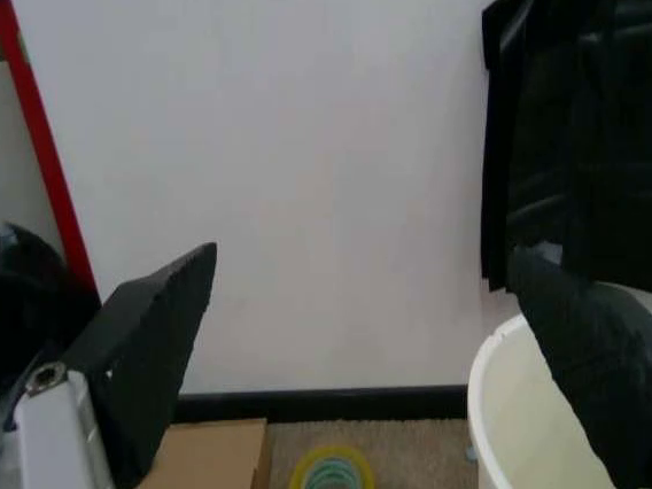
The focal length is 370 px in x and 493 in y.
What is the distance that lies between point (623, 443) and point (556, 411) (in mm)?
360

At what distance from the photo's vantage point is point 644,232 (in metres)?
0.483

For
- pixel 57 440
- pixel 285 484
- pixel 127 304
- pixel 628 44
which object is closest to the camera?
pixel 57 440

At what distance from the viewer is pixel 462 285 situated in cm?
56.9

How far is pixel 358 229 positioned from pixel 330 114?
13.2cm

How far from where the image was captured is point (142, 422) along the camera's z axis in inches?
3.24

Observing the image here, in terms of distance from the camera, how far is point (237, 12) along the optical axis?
479 mm

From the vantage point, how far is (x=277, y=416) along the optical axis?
667 millimetres

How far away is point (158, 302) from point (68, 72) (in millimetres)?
565

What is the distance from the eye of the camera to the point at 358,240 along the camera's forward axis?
0.560m

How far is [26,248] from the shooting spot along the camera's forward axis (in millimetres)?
687

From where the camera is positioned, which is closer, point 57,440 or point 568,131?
point 57,440

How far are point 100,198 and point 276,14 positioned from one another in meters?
0.341

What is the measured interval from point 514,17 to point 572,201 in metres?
0.194

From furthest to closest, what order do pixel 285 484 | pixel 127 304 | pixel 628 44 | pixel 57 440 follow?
pixel 285 484 → pixel 628 44 → pixel 127 304 → pixel 57 440

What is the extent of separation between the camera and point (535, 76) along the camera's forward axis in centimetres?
44.1

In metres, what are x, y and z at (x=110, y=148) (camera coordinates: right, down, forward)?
(-0.315, -0.105, 0.547)

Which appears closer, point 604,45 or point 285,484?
point 604,45

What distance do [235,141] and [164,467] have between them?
377 mm

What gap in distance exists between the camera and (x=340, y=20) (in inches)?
18.61

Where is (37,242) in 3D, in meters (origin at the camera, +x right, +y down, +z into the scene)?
(-0.551, -0.002, 0.710)

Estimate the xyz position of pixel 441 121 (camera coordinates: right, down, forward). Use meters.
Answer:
(0.156, -0.124, 0.499)
